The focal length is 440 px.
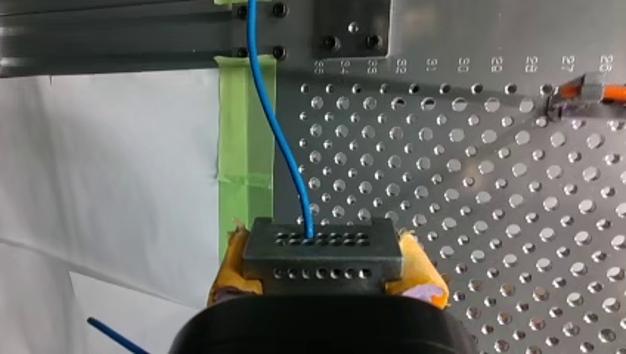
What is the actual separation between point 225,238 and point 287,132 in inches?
4.22

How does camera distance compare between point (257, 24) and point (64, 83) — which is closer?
point (257, 24)

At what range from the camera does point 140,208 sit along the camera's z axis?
0.408 meters

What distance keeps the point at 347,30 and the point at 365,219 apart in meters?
0.135

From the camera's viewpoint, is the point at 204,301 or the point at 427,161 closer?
the point at 427,161

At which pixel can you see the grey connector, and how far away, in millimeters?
(322, 247), 117 millimeters

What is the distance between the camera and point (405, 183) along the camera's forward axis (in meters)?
0.313

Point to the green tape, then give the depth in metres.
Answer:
[232, 148], 0.360 metres

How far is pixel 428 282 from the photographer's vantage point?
0.112 metres

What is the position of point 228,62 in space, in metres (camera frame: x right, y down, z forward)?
(-0.068, -0.099, 0.349)

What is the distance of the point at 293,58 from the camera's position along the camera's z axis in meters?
0.330

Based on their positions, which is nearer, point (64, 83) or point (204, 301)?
point (204, 301)

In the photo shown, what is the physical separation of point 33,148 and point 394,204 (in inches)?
14.86

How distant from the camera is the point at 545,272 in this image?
0.289 meters

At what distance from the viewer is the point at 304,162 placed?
339mm

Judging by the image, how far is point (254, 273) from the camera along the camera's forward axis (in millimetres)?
114

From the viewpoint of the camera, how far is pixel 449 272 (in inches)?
12.24

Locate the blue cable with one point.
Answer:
(281, 139)

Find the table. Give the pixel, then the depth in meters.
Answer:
(479, 183), 0.295 meters

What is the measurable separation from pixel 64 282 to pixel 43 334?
83mm

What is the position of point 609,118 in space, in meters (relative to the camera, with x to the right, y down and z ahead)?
(0.174, -0.042, 0.264)
